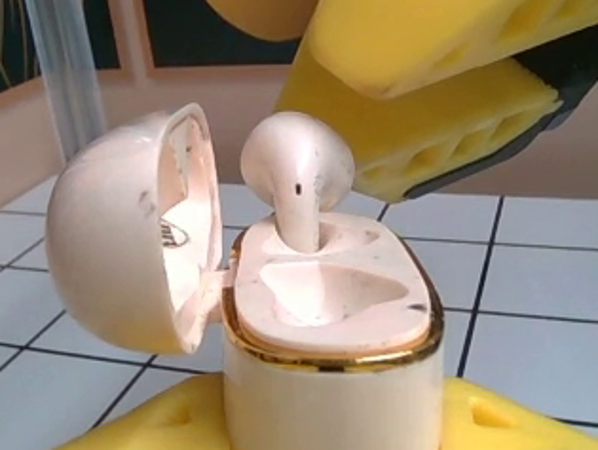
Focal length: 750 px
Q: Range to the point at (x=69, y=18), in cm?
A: about 81.6 centimeters
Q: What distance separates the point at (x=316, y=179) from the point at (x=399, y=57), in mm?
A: about 28 millimeters
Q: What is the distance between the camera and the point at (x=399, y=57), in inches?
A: about 4.1 inches
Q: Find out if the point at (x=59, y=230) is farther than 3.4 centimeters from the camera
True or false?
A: true
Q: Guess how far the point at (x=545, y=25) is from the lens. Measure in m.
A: about 0.117 meters
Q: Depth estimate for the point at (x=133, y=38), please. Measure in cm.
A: about 81.7 centimeters
